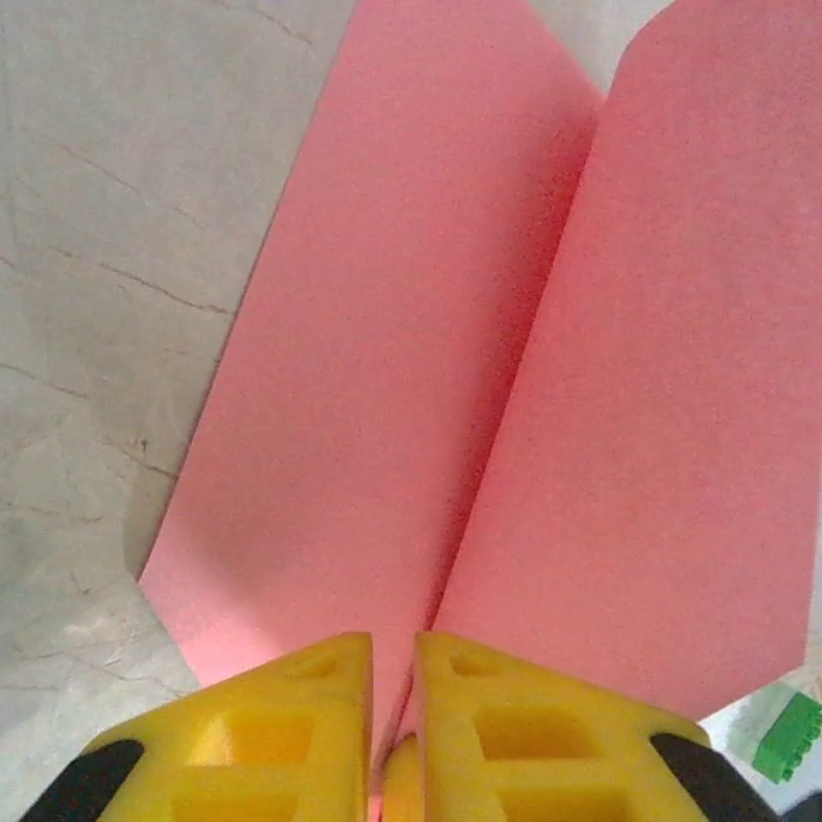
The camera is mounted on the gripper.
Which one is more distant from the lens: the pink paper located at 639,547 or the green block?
green block

